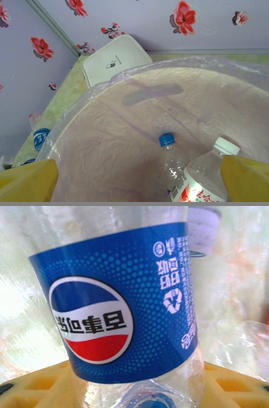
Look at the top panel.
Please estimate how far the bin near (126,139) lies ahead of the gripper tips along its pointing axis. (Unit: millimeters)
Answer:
173 millimeters
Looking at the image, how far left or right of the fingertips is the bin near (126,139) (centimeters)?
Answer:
1.8 centimeters left
